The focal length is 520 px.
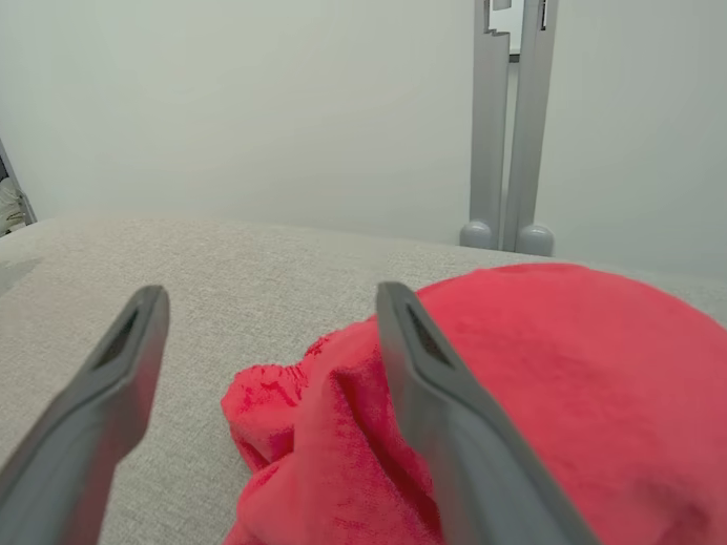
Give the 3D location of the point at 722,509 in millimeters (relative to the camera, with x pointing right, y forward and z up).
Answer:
(82, 138, -55)

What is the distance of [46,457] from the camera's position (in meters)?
0.063

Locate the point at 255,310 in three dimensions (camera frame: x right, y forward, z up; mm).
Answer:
(-69, 332, -25)

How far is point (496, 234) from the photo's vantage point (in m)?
0.716

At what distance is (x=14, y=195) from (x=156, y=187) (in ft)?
1.534

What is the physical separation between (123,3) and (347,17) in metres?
0.367

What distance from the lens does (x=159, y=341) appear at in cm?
9.4

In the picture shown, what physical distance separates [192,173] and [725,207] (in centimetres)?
69.7

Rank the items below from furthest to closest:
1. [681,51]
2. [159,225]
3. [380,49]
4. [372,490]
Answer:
[380,49] > [681,51] > [159,225] > [372,490]

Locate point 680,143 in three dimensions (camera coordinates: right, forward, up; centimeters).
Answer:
(31.4, 59.0, 13.1)

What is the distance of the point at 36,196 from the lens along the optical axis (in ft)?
3.415

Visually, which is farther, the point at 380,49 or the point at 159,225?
the point at 380,49

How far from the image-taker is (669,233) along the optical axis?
2.099ft

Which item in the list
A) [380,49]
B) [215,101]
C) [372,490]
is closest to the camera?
[372,490]

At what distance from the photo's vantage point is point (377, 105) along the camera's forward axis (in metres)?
0.677

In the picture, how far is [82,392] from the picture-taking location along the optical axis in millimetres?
75

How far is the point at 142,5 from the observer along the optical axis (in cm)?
71.6

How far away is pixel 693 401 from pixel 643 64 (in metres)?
0.524

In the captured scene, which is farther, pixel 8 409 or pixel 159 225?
pixel 159 225

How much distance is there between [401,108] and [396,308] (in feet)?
1.988

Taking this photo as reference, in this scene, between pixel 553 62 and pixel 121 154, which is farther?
pixel 121 154

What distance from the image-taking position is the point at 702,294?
343 mm

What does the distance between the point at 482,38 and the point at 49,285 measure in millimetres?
515
